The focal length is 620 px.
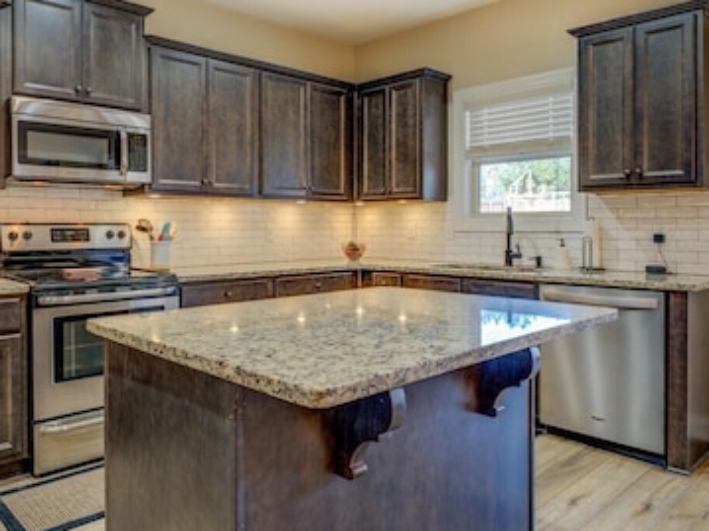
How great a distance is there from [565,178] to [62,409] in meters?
3.58

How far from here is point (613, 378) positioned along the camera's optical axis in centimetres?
360

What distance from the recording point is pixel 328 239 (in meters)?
5.51

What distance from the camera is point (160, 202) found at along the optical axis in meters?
4.21

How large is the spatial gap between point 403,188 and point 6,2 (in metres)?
2.98

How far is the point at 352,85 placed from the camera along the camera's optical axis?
5.16 metres

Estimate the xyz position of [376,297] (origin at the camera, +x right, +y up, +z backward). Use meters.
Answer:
(0.07, -0.12, -2.46)

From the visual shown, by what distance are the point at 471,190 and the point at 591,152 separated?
1183 millimetres

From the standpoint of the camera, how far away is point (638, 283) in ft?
11.3

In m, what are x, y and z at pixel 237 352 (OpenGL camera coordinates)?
(-0.26, -0.19, -1.33)

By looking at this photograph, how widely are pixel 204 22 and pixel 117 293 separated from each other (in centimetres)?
232

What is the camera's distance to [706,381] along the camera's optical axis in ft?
11.8

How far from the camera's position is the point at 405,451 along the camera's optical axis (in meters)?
1.74

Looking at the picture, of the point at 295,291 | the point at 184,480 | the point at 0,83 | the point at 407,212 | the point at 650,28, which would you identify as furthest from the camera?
the point at 407,212

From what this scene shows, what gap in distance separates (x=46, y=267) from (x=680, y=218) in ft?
12.4

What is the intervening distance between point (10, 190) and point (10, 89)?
622mm

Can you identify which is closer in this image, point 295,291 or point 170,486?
point 170,486

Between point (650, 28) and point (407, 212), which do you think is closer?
point (650, 28)

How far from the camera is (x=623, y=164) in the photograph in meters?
3.79

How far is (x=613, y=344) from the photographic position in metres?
3.58

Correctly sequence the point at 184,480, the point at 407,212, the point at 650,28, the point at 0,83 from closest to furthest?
1. the point at 184,480
2. the point at 0,83
3. the point at 650,28
4. the point at 407,212

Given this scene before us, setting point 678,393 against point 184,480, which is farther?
point 678,393

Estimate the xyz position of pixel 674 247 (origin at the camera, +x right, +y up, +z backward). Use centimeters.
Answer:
(188, 11, -395)
